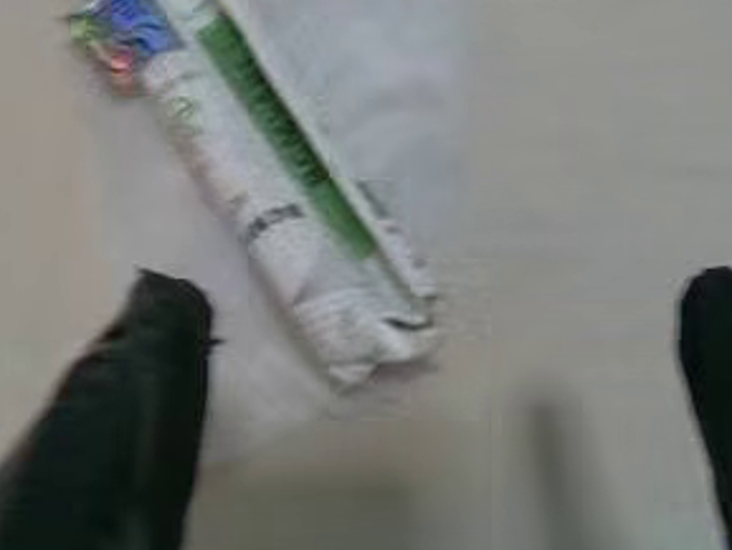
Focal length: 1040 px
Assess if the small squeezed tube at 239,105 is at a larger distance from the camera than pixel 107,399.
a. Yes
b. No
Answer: a
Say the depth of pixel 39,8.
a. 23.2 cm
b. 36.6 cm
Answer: a
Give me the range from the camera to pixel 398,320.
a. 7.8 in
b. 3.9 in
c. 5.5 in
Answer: a
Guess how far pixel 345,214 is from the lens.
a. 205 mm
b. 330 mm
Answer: a
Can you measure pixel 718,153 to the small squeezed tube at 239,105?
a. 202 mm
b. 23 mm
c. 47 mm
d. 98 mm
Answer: d
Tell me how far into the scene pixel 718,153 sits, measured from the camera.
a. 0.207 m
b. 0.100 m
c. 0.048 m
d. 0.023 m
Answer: a
